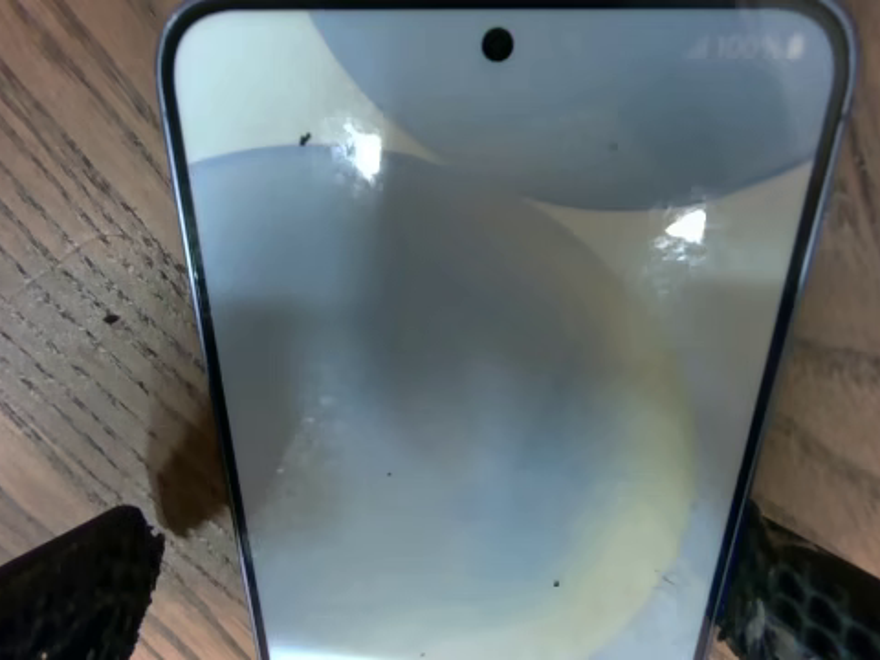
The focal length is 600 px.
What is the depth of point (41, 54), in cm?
7.4
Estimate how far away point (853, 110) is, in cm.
7.3
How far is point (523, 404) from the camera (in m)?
0.079
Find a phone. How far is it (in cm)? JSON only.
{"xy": [501, 189], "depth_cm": 6.9}
